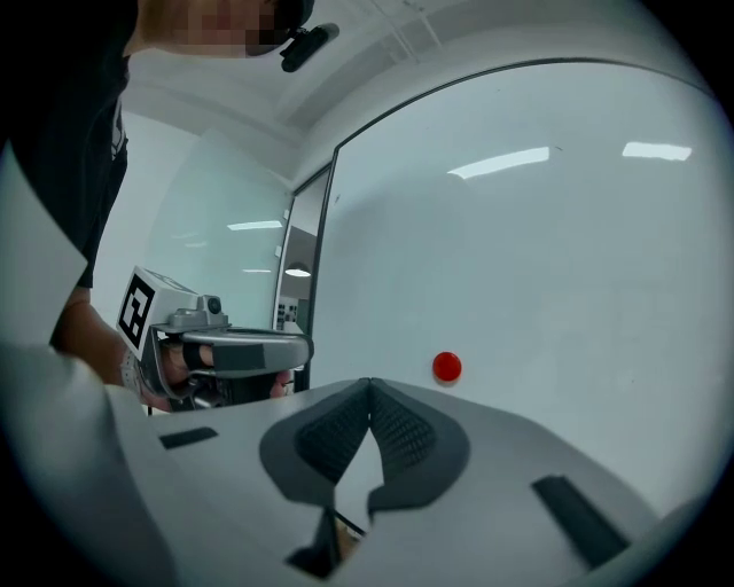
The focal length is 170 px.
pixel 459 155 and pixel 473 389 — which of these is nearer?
pixel 473 389

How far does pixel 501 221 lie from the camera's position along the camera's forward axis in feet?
0.495

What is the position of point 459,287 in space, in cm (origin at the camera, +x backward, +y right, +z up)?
(-17.5, 9.8, 0.7)

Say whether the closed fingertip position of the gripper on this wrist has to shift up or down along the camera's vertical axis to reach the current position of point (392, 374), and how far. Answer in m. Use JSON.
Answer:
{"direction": "down", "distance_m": 0.051}

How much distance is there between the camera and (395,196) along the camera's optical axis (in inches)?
9.71

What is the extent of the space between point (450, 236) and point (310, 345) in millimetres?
190

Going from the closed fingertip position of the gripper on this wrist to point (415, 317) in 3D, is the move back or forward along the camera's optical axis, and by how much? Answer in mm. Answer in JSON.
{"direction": "forward", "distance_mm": 95}

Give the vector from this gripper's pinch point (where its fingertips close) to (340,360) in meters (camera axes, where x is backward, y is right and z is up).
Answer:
(-0.164, -0.040, -0.057)

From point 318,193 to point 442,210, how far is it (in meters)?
1.694

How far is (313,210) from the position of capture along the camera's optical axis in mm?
1761

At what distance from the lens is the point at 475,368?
151 millimetres

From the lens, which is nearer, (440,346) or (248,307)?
(440,346)

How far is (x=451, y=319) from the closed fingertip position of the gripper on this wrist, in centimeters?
12.0

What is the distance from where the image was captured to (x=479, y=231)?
0.166 metres

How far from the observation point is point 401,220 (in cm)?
23.3

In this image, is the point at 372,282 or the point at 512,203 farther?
the point at 372,282

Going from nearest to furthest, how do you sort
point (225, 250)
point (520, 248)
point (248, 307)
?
1. point (520, 248)
2. point (225, 250)
3. point (248, 307)

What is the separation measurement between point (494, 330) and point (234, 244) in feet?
4.493

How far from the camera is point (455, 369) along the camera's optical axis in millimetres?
157

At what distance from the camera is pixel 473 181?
0.173 meters

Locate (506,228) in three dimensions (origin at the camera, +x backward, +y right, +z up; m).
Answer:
(-0.148, 0.145, 0.068)

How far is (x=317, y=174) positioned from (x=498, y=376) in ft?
5.122

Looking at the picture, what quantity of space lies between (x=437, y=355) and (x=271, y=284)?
137.1 cm

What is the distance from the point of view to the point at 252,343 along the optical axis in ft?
0.380

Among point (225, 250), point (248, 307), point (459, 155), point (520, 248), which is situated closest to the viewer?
point (520, 248)

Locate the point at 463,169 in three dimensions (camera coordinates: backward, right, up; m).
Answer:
(-0.181, 0.124, 0.164)

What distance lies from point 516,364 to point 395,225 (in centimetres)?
22.5
